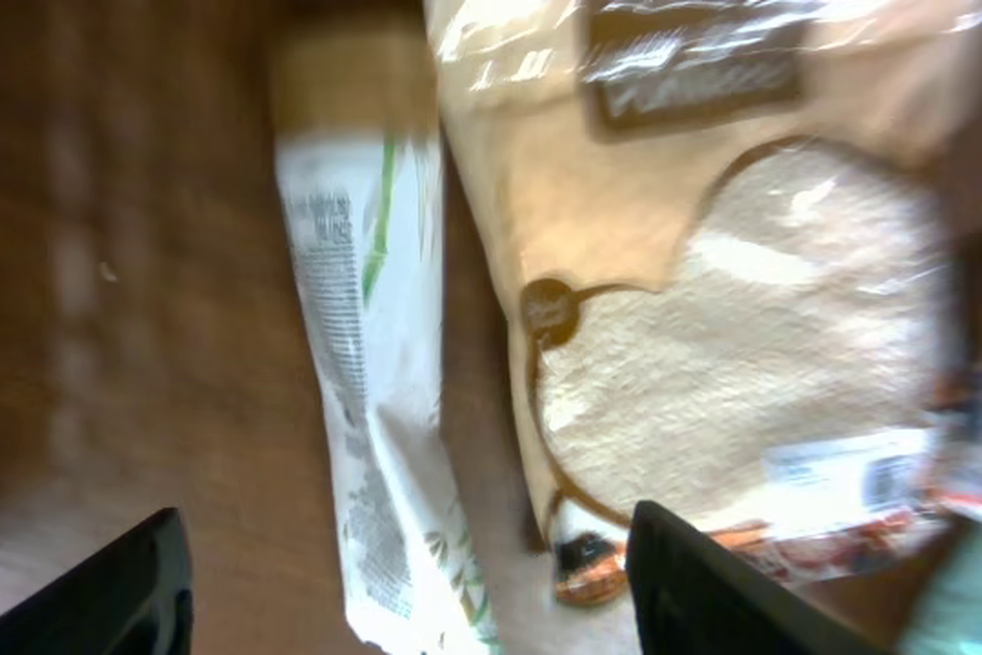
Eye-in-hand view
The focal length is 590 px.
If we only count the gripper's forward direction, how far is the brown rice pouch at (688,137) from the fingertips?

Still 12.0 cm.

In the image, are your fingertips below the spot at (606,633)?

No.

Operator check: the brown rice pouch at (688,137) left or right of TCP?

The answer is right.

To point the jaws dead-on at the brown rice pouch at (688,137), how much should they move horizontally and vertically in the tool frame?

Go 8.7 cm right and 4.6 cm up.

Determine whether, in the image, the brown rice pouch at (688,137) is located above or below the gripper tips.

In the image, the brown rice pouch at (688,137) is above the gripper tips.

